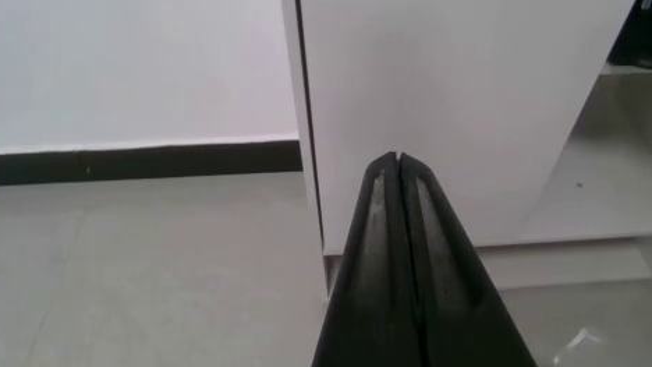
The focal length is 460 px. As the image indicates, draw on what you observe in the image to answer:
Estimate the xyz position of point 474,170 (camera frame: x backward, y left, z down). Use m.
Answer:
(-0.363, -0.121, -0.010)

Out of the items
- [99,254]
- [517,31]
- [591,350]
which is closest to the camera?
[517,31]

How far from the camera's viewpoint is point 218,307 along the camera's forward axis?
0.55 metres

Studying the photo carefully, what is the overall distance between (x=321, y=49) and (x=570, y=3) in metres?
0.15

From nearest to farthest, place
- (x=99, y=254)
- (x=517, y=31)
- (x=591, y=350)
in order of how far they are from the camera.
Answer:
(x=517, y=31), (x=591, y=350), (x=99, y=254)

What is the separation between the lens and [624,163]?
1.622ft

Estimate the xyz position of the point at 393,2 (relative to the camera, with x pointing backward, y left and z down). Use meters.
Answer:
(-0.254, -0.038, -0.102)

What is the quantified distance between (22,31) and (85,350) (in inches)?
14.18

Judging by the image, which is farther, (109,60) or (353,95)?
(109,60)

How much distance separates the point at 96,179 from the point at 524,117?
1.905 ft

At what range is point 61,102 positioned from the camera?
0.59 m

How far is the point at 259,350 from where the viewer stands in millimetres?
516

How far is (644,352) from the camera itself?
48.8 cm

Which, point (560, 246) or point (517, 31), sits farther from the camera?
point (560, 246)

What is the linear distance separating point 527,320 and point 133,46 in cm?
55.8

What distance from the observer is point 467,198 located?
39.0 centimetres

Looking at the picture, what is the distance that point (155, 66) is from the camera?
548mm

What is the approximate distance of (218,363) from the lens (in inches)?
20.13

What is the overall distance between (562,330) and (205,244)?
0.45 metres

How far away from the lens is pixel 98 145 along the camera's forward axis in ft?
2.08

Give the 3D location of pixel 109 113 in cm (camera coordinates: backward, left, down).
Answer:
(-59.8, 27.4, -8.9)

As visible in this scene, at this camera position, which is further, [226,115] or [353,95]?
[226,115]

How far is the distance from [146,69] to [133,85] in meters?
0.03
